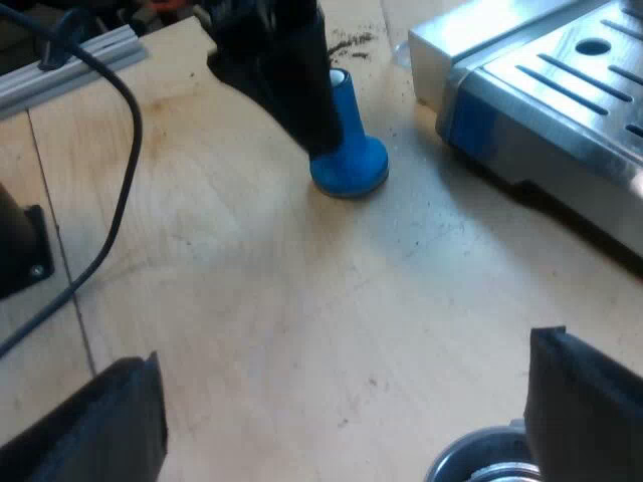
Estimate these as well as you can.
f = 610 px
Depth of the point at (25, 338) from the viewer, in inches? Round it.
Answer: 14 inches
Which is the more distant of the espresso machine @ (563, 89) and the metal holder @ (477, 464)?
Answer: the espresso machine
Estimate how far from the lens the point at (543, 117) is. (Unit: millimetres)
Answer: 314 millimetres
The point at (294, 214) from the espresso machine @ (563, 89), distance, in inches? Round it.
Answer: 7 inches
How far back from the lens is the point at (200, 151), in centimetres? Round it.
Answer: 46 centimetres
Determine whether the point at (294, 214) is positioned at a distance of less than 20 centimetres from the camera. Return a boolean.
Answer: false
